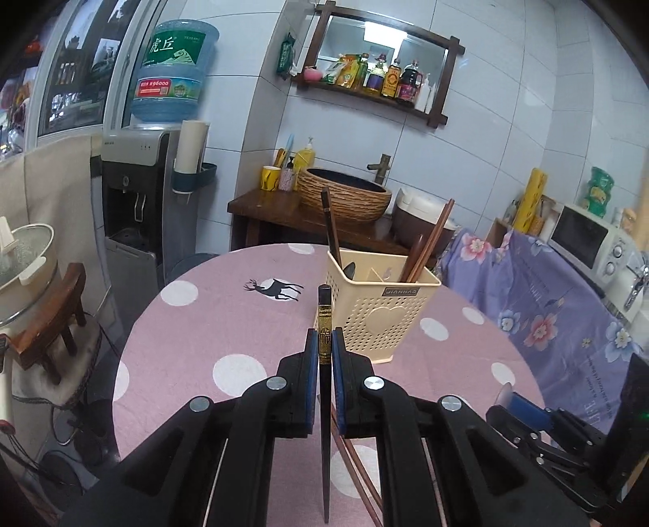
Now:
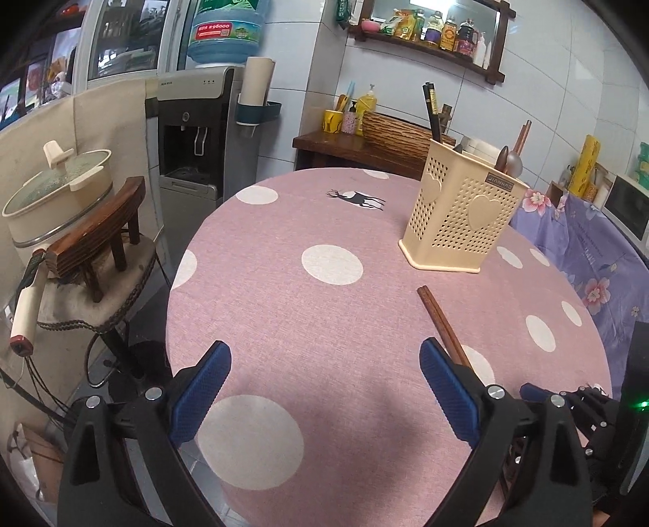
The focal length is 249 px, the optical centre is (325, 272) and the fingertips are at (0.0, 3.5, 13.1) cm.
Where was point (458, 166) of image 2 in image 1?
[348, 290]
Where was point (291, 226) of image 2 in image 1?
[205, 333]
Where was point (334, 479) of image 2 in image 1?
out of view
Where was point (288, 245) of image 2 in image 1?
[201, 355]
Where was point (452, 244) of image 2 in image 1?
[354, 347]
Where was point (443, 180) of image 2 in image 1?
[335, 300]
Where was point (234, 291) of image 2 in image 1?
[159, 405]
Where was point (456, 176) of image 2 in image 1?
[347, 299]
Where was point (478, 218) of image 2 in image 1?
[379, 325]
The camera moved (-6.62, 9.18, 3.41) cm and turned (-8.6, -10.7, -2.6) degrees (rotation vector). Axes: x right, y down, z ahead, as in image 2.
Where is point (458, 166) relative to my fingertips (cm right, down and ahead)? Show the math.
Same point in image 1: (348, 290)
Lens distortion: too large to triangulate
Estimated depth ≈ 21.3 cm
Right of the camera ≈ 13.7 cm
Down from the camera ≈ -10.8 cm
Offset = (right, down, depth) − fingertips = (13.7, -10.8, 21.3) − (0.0, 3.5, 13.1) = (13.7, -14.3, 8.2) cm
Is that point where the fingertips would close? no
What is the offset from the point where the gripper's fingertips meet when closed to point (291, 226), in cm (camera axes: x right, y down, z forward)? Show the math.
Same point in image 1: (205, 333)
Lens distortion: too large to triangulate
Estimated depth ≈ 32.6 cm
Right of the camera ≈ -4.6 cm
Down from the camera ≈ -6.0 cm
Offset = (right, down, depth) − fingertips = (-4.6, -6.0, 32.6) − (0.0, 3.5, 13.1) = (-4.6, -9.5, 19.5) cm
Is that point where the fingertips would close? no
